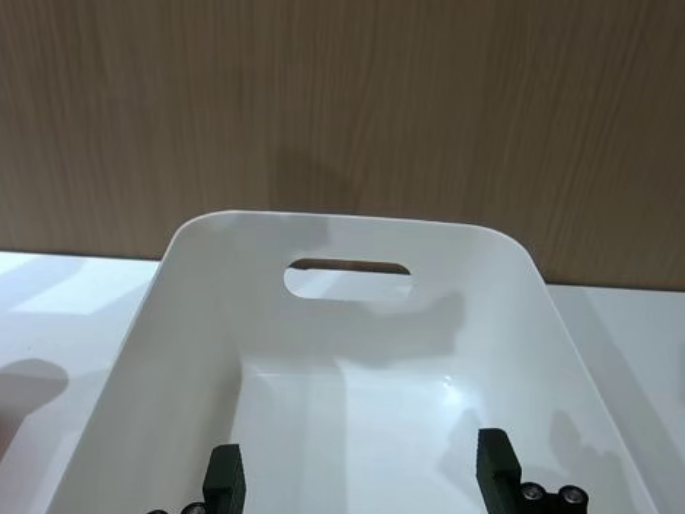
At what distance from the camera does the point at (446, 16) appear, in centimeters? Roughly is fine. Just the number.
38
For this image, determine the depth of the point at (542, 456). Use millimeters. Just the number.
273
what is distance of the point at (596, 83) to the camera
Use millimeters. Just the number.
405
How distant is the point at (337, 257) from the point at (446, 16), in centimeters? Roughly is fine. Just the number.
18
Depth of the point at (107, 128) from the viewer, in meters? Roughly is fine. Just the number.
0.43
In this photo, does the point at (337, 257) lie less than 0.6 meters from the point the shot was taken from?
Yes
